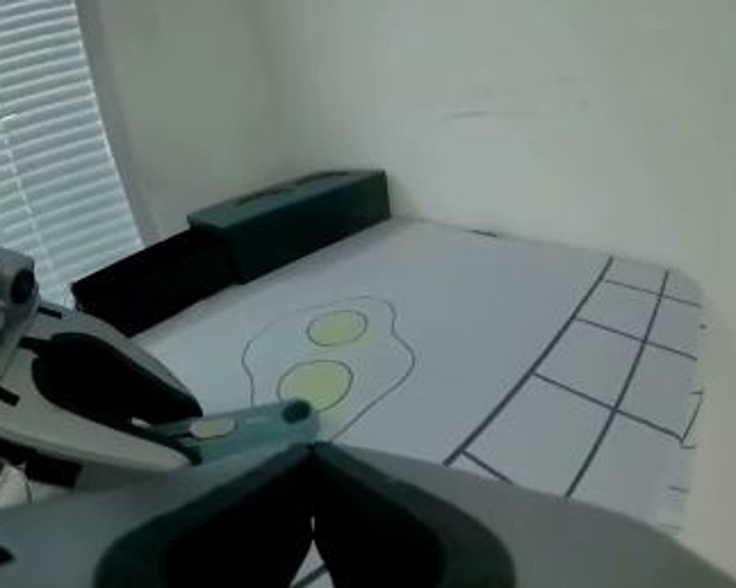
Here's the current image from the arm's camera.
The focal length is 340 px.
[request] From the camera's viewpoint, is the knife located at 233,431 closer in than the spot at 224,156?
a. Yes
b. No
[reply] a.
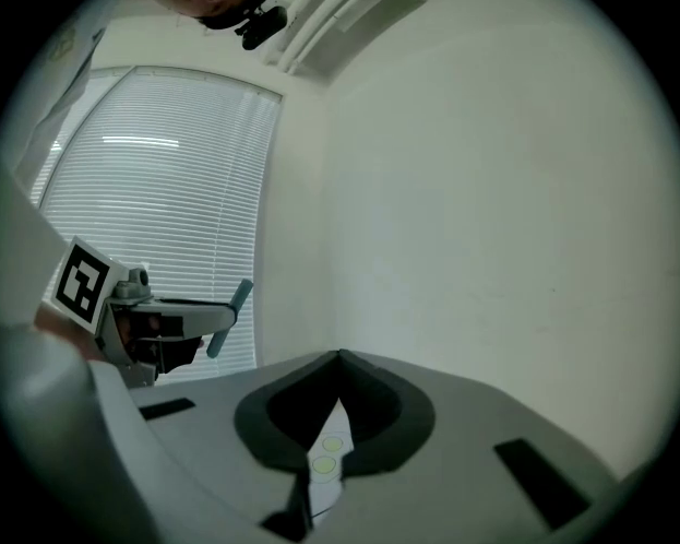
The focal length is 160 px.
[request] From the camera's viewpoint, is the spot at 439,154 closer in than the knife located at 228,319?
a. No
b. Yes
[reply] a.
